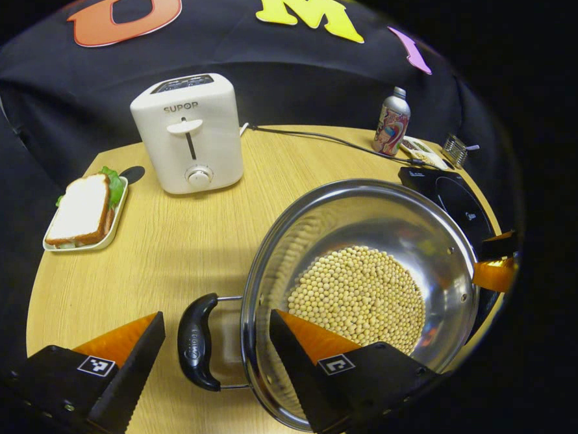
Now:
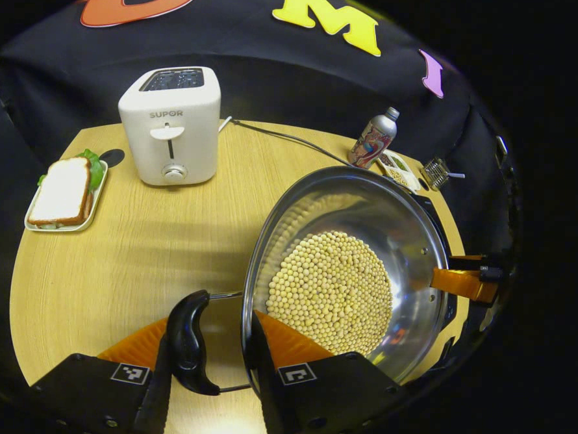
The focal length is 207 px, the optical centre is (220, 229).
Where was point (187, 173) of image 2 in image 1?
[212, 175]
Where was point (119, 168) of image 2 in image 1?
[140, 183]
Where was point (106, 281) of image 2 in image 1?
[131, 301]
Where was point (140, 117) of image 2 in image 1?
[155, 116]
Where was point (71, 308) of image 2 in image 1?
[91, 333]
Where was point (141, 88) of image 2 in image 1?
[152, 92]
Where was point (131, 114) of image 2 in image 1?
[144, 113]
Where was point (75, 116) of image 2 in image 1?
[89, 139]
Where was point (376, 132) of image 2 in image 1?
[393, 114]
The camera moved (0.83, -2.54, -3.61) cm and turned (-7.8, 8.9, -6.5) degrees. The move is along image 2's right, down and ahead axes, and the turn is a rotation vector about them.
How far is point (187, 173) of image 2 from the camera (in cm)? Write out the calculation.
Match in image 1: (212, 175)
Lens distortion: too large to triangulate
Depth by eye ≈ 27.3 cm
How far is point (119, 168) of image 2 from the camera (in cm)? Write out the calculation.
Match in image 1: (140, 183)
Lens distortion: too large to triangulate
Depth by eye ≈ 31.8 cm
